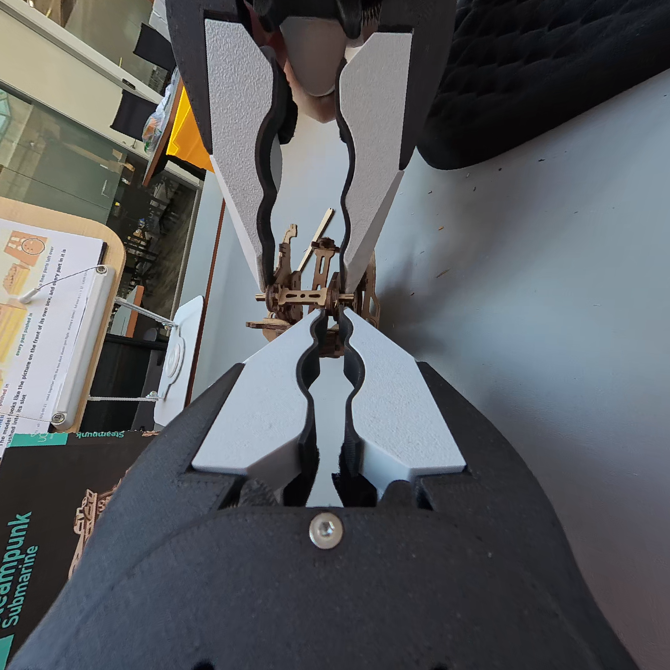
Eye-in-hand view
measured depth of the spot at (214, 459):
2.6 inches
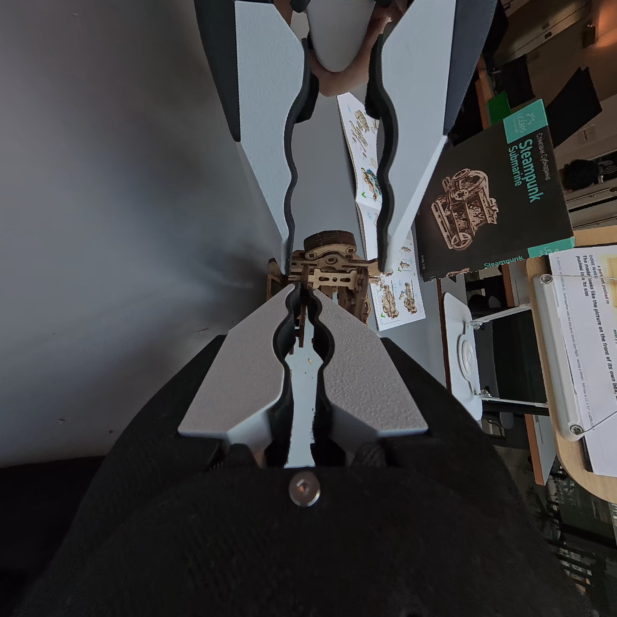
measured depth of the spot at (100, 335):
4.8 inches
